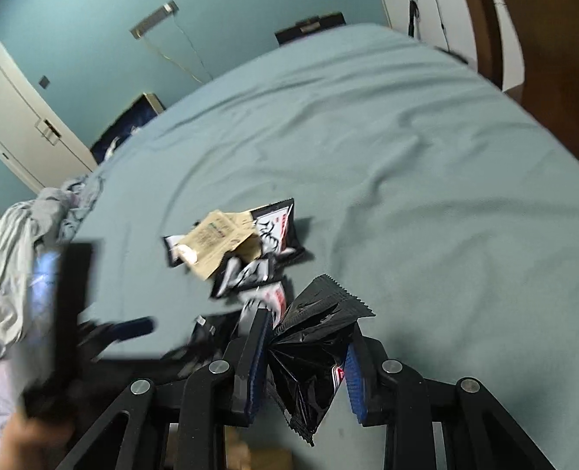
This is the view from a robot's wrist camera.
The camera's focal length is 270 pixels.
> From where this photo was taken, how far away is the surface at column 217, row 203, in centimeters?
36.6 centimeters.
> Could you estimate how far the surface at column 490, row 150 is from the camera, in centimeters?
23.3 centimeters.
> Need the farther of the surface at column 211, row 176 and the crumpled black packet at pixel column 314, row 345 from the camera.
The surface at column 211, row 176.
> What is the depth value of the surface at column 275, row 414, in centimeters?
18.6 centimeters.
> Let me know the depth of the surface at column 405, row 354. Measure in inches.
6.8 inches.
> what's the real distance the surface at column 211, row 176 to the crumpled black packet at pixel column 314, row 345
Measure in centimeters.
37.0 centimeters.
